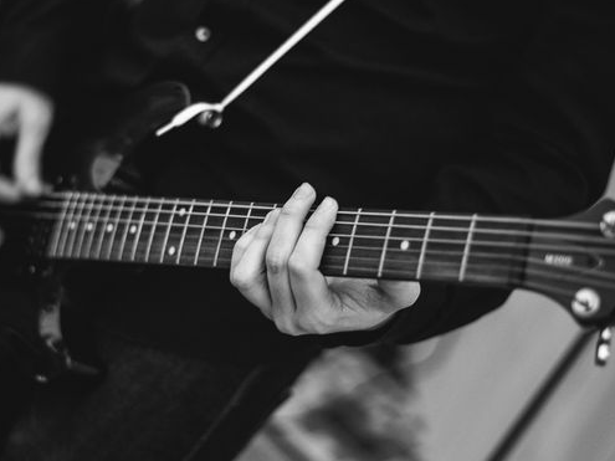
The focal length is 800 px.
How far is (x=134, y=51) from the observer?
1.22m

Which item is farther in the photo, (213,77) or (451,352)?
(451,352)

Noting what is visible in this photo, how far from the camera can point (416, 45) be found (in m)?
0.98

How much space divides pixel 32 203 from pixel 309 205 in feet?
1.94

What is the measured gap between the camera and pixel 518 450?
7.90 feet

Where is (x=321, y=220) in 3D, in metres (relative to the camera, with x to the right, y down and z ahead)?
(0.01, -0.01, 0.80)

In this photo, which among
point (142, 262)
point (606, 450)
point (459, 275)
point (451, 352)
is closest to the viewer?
point (459, 275)

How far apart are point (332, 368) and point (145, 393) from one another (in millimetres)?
1865

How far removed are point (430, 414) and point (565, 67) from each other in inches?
76.3

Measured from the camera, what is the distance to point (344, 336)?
0.91 metres

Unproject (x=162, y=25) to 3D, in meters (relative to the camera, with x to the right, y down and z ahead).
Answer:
(-0.21, -0.30, 1.16)

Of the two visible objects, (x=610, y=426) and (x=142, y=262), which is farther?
(x=610, y=426)

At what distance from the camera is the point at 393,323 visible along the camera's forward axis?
880 millimetres

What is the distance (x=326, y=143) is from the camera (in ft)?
3.29

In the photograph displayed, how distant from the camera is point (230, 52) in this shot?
42.3 inches

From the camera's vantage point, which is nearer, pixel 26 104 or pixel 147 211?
pixel 147 211

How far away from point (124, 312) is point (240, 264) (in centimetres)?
33

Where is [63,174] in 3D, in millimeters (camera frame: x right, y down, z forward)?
(-375, -86, 1224)

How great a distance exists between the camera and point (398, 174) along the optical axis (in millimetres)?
1004

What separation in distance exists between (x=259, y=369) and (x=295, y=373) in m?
0.07

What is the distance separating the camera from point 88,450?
107 cm

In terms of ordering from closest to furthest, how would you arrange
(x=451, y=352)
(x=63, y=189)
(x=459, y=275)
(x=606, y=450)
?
(x=459, y=275) < (x=63, y=189) < (x=606, y=450) < (x=451, y=352)

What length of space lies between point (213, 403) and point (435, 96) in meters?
0.49
